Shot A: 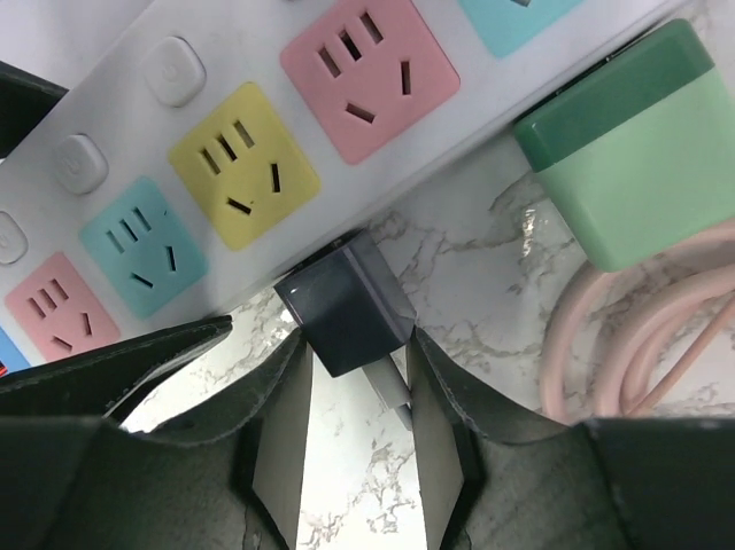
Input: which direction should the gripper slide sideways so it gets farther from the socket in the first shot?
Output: right
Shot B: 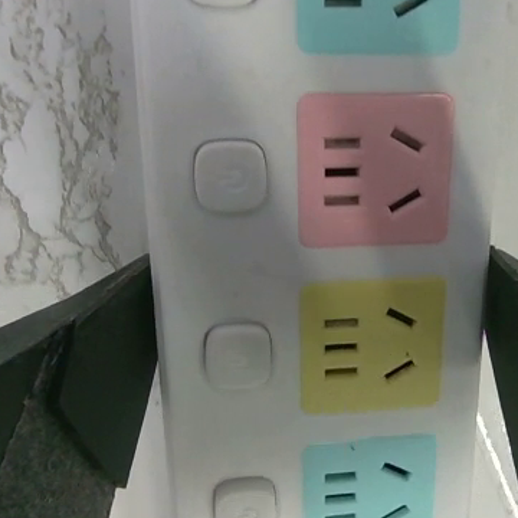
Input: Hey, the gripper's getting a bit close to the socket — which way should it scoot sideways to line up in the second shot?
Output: right
